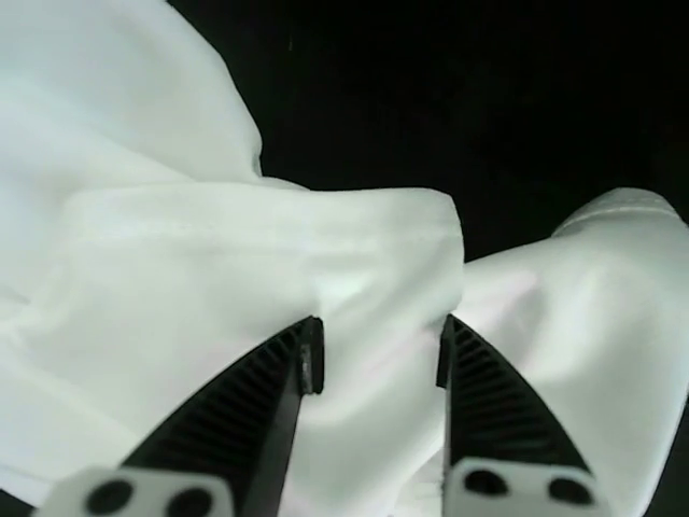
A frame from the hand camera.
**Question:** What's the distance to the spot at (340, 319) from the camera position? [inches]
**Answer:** 5.8 inches.

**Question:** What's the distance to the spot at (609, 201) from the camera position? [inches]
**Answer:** 5.8 inches.

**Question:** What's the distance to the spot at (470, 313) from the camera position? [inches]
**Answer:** 5.8 inches.

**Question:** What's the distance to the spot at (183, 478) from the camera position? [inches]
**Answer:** 3.1 inches.

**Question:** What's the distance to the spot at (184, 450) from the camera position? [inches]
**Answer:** 3.5 inches.

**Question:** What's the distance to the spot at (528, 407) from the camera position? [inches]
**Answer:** 3.9 inches.

